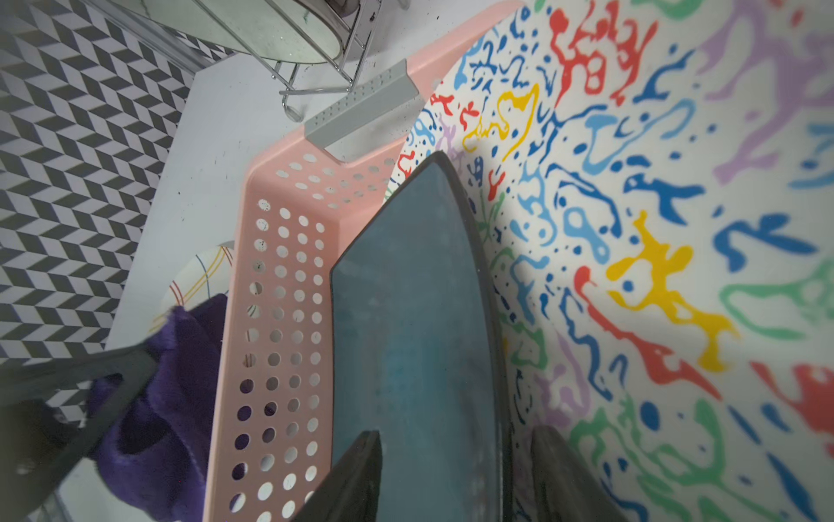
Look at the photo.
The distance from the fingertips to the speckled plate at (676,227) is 9 cm.
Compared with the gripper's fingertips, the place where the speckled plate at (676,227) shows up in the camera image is higher.
